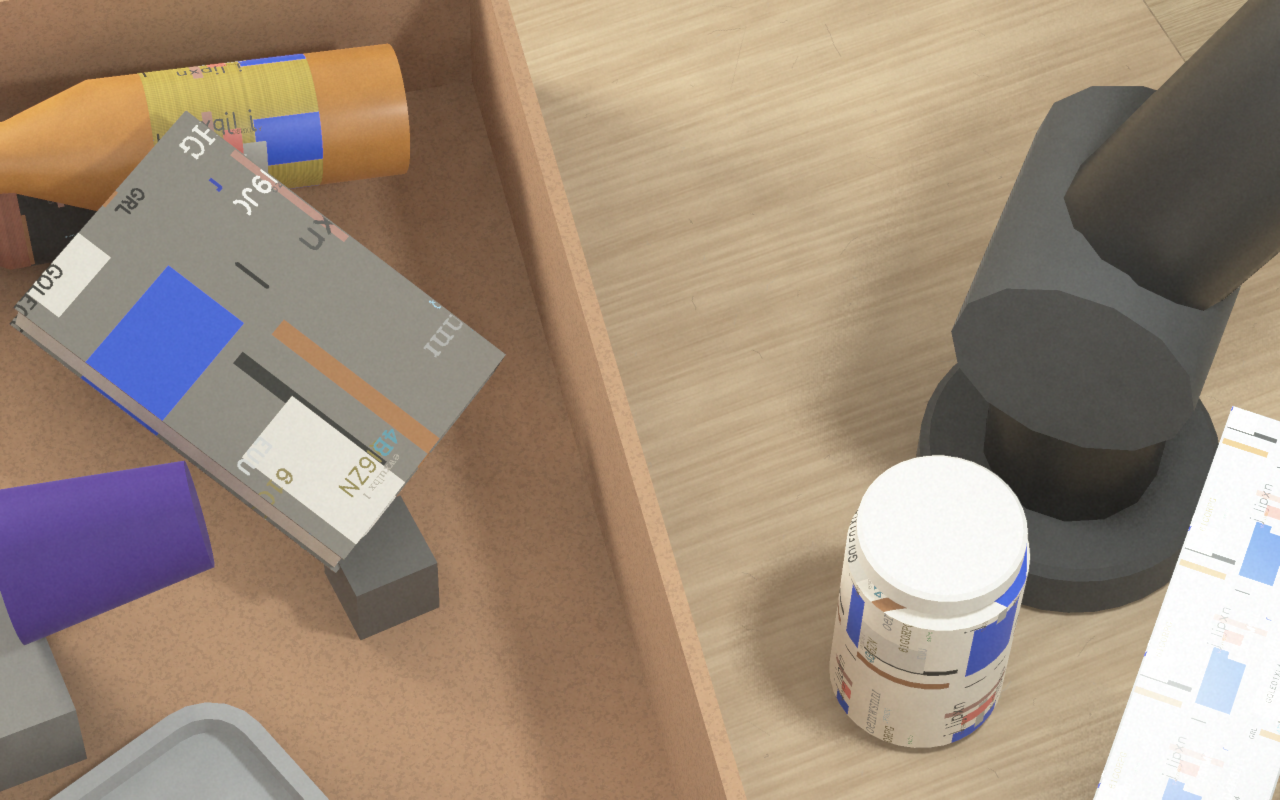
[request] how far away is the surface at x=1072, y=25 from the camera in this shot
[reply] around 1.73m
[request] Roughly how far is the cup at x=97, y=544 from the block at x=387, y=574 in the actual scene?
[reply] around 0.14m
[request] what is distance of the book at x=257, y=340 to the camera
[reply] around 1.50m
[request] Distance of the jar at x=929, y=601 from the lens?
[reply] around 1.40m
